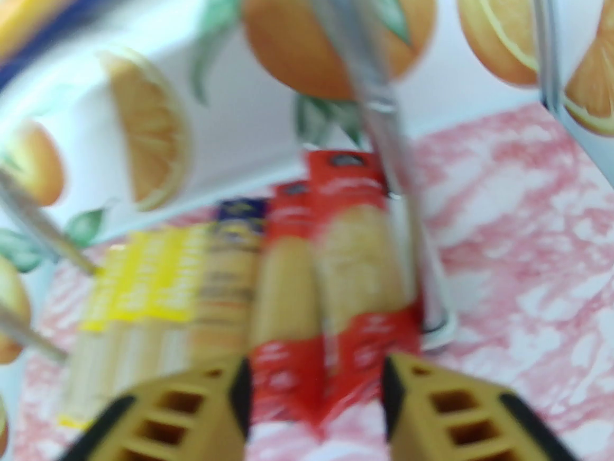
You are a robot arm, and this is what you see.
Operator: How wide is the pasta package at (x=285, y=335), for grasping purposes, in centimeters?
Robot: 5.6 centimeters.
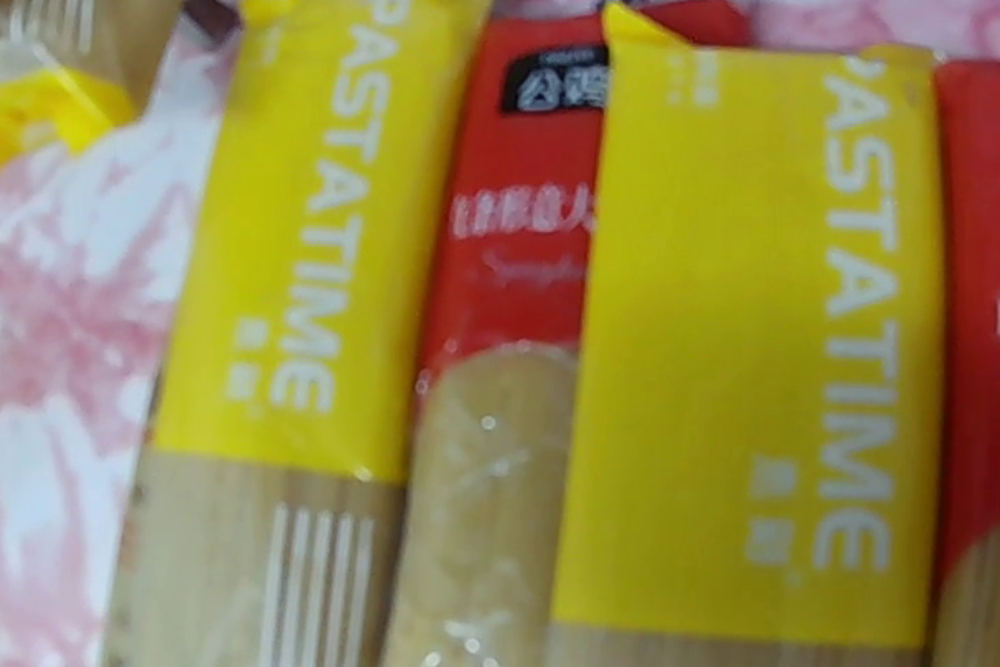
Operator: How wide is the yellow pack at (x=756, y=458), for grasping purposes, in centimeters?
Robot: 8.0 centimeters.
